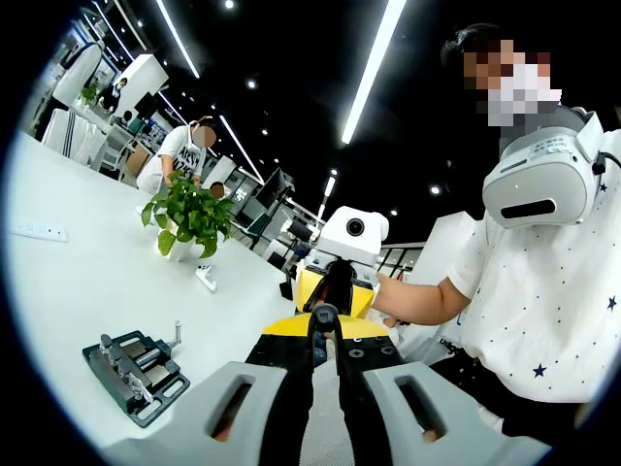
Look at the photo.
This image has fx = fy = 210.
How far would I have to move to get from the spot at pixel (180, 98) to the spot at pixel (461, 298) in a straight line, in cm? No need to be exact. ~707cm.
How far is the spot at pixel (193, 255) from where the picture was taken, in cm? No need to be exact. ~76cm.
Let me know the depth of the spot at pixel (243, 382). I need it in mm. ~50mm.
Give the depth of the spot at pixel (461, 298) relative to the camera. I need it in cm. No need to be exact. ~31cm.
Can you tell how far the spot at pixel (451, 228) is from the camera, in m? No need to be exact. ~2.50m.
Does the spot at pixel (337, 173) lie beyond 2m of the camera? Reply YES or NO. YES.
